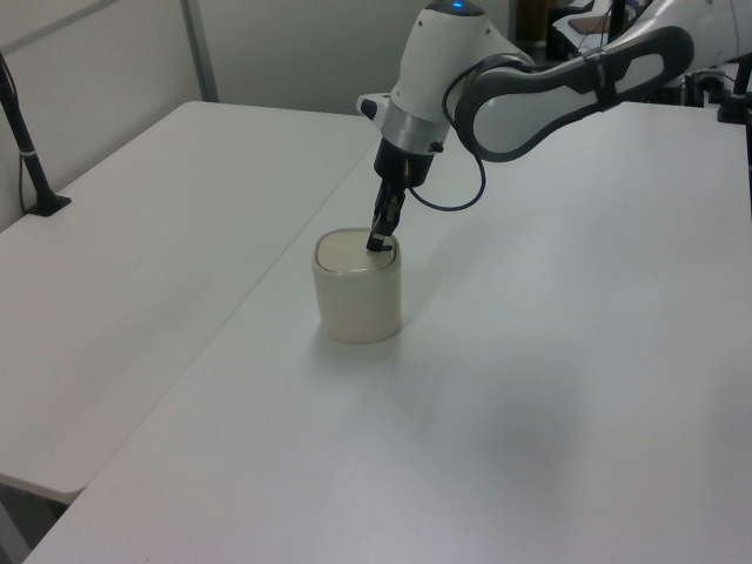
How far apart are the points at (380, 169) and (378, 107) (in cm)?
8.0
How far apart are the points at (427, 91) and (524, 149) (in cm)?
14.4
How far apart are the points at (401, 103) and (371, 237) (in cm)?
21.8
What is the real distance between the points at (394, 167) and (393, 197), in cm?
4.4
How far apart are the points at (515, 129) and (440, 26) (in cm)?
15.5
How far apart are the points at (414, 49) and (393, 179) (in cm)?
17.0
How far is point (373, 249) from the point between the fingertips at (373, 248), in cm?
1.4
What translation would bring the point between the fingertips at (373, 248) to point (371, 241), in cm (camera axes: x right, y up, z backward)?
-0.2, 0.9, 2.1
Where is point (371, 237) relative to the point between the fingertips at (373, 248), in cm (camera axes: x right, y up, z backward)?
-0.2, 1.4, 1.9
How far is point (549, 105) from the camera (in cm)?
77.8
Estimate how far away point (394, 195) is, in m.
0.959
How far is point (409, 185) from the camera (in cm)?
95.0
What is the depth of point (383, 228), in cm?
97.7
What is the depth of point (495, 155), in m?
0.814
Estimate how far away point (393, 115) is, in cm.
90.3
